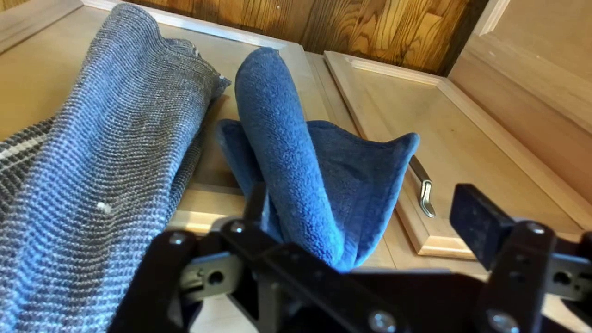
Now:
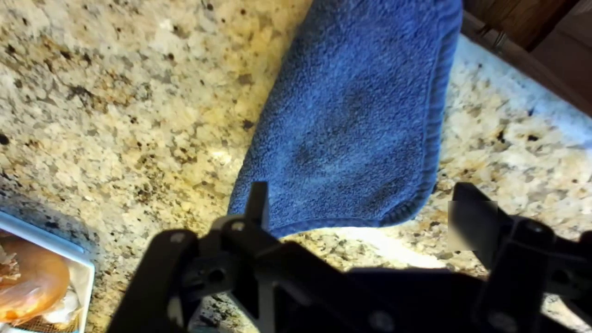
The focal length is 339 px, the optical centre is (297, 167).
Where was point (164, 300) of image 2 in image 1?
on the gripper
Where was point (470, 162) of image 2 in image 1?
out of view
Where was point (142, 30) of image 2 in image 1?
out of view
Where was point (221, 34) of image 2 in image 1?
out of view
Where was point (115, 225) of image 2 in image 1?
out of view
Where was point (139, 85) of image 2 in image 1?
out of view
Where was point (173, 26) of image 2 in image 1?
out of view
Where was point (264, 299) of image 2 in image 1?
on the gripper
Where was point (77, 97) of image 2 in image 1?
out of view
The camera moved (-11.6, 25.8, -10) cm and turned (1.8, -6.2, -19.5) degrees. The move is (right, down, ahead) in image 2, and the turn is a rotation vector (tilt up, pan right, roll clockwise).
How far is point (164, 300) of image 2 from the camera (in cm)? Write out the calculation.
Same point in image 1: it moves with the camera, so can't triangulate
Estimated depth: about 8.2 cm
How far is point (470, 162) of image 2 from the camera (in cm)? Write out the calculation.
Same point in image 1: out of view, so can't triangulate
Estimated depth: about 25.6 cm
